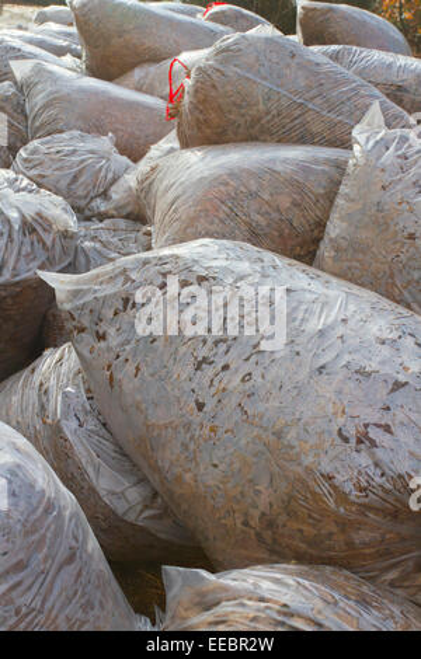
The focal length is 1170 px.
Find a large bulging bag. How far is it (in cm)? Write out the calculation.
Pixel: (274, 96)
Edge pixels: (184, 93), (409, 118)
Size in pixels = √((409 - 184)² + (118 - 93)²) = 226 px
True size ≈ 70.0 cm
Distance = focal length × true size / size in pixels = 1170 × 70.0 / 226 = 362.4 cm
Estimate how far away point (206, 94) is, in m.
3.611
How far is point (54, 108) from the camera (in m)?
4.718
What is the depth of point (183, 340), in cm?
278.2
